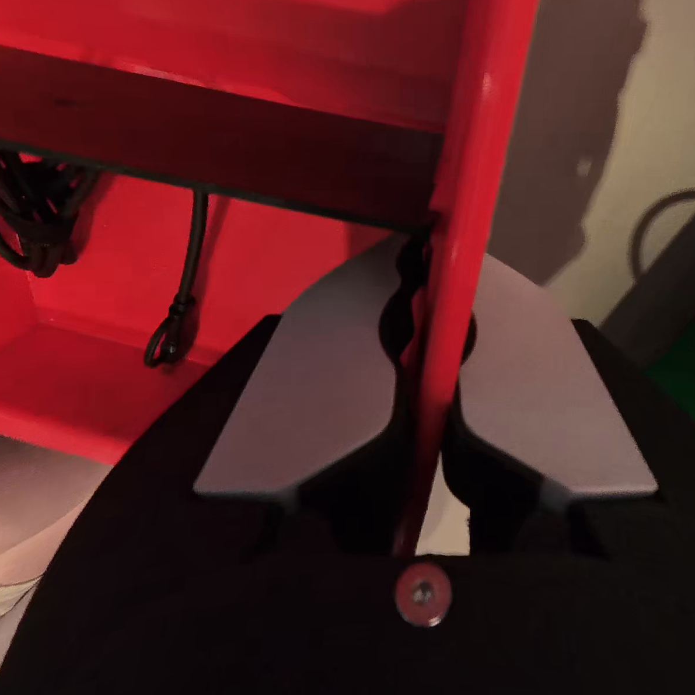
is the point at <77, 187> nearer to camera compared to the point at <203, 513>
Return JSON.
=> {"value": false}
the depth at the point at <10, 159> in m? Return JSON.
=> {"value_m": 0.179}
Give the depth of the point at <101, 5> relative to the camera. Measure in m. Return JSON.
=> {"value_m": 0.149}
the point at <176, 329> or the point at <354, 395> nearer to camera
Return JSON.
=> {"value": "point at <354, 395>"}
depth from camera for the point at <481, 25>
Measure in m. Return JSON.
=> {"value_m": 0.066}
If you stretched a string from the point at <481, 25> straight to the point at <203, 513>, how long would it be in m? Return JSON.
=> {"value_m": 0.083}
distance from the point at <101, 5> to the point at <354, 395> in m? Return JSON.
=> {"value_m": 0.156}
